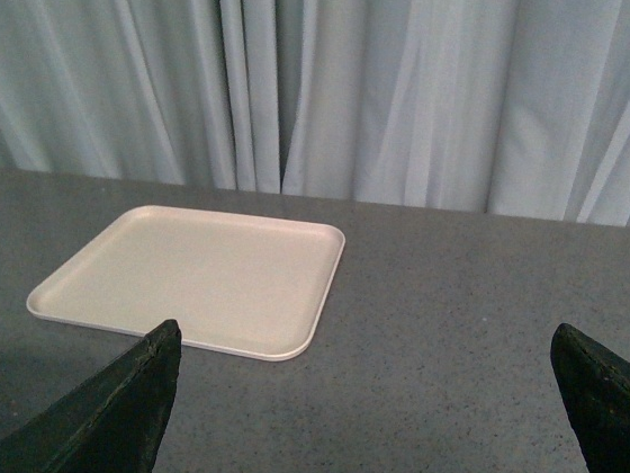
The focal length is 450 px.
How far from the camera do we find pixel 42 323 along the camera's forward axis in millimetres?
459

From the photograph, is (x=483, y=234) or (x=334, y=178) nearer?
(x=483, y=234)

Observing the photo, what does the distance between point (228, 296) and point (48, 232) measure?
30.1cm

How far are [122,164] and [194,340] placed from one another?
0.448 meters

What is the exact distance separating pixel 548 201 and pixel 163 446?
0.519 m

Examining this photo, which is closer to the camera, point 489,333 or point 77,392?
point 77,392

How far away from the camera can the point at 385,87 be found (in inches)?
21.28

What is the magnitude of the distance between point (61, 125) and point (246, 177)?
0.325 m

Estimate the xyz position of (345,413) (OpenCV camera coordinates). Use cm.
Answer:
(2.5, 14.3, 35.9)

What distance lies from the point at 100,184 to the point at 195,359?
45.1cm

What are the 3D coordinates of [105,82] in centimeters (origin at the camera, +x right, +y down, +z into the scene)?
(-31.4, -23.0, 67.6)

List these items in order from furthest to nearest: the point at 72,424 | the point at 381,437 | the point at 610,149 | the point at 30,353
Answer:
the point at 610,149, the point at 30,353, the point at 381,437, the point at 72,424

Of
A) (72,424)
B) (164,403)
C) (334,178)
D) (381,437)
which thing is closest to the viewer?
(72,424)

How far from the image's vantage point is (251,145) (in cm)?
65.2

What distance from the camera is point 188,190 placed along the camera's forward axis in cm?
70.9

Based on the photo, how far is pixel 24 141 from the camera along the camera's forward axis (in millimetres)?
761

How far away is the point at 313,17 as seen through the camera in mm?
516

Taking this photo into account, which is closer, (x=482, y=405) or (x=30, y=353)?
(x=482, y=405)

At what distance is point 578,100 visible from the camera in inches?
18.88

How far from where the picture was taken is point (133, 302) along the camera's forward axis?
482 millimetres

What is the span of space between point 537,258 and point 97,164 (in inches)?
26.76

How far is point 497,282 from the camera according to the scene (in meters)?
0.492

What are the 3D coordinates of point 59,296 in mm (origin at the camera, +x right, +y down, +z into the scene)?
(-277, 65, 492)
